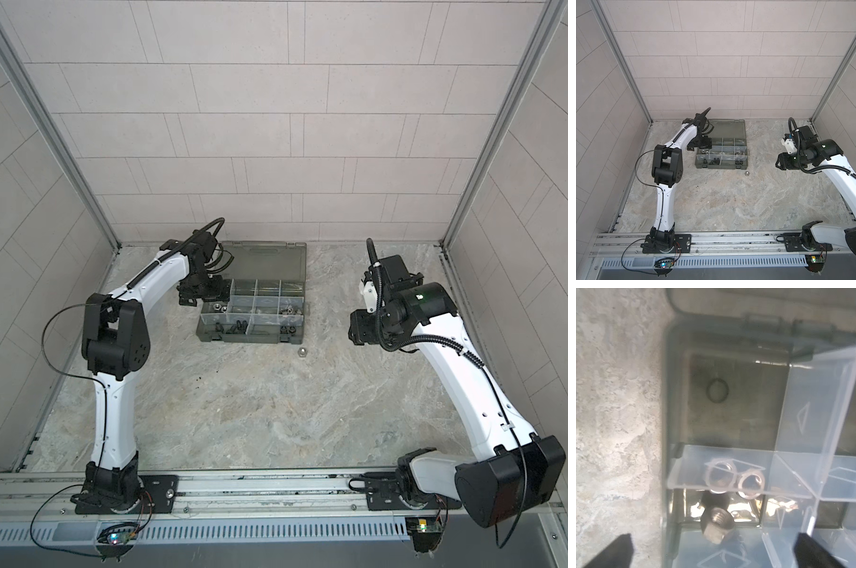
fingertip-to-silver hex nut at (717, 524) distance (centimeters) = 5
